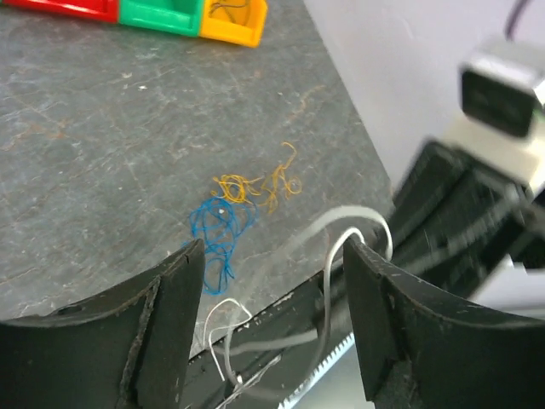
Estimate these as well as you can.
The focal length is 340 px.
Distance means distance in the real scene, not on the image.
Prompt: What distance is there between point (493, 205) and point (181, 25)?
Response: 0.489 meters

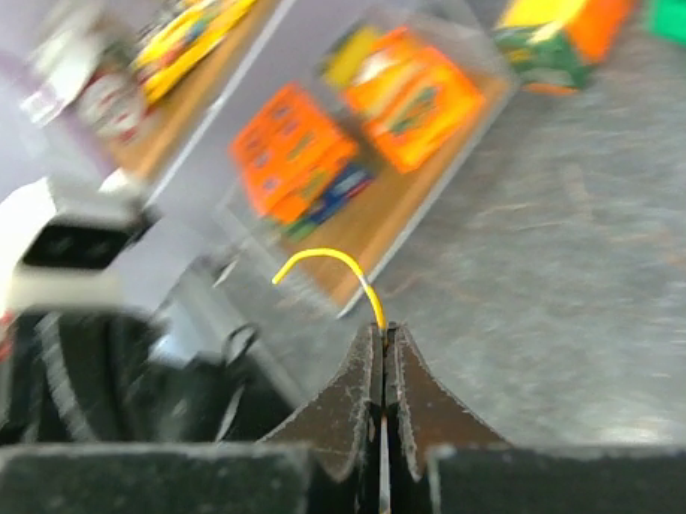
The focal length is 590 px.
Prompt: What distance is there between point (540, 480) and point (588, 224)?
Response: 0.484 meters

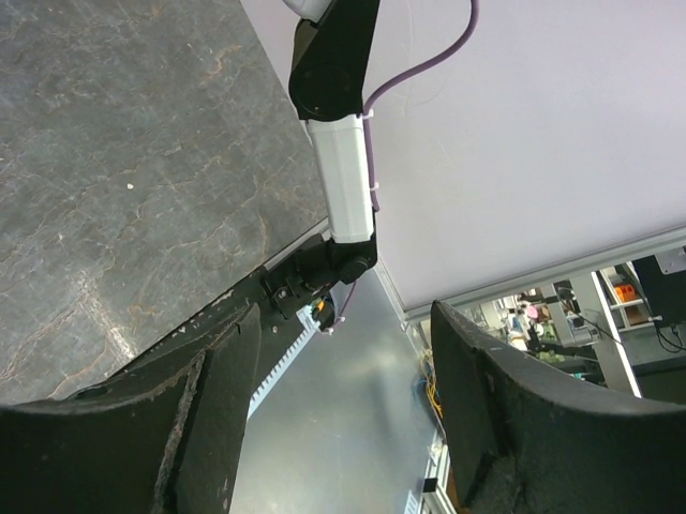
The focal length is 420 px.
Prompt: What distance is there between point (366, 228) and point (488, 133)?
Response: 0.403 meters

